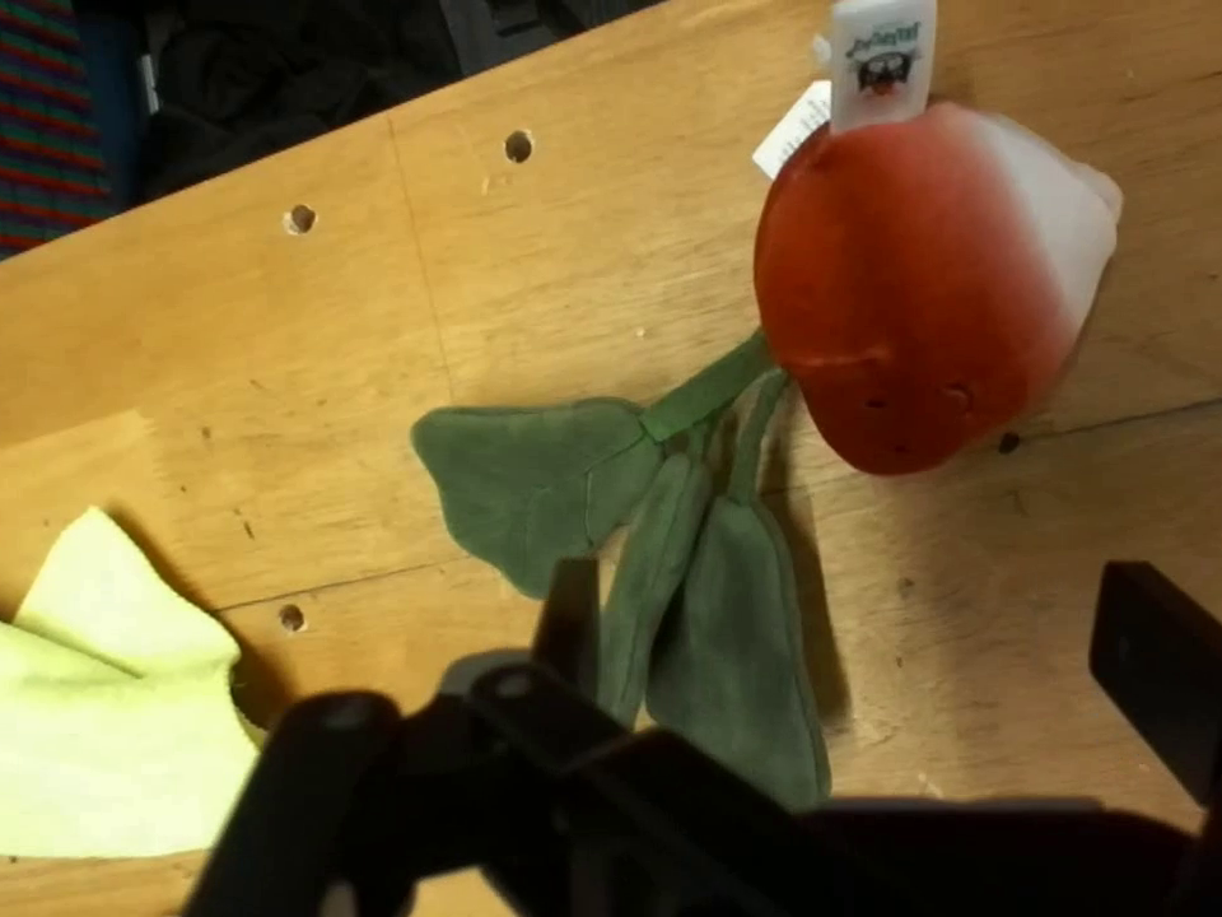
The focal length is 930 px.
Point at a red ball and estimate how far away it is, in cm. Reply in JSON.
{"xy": [926, 293], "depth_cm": 17.9}
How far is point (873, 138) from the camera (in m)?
0.18
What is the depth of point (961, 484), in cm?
25.1
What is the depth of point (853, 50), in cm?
16.7
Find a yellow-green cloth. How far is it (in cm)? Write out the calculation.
Position in the image: (49, 726)
Opposite edges: (57, 538), (57, 857)
Apparent size = 857 - 538 = 319 px
True size ≈ 11.3 cm
Depth = focal length × true size / apparent size = 930 × 11.3 / 319 = 32.9 cm
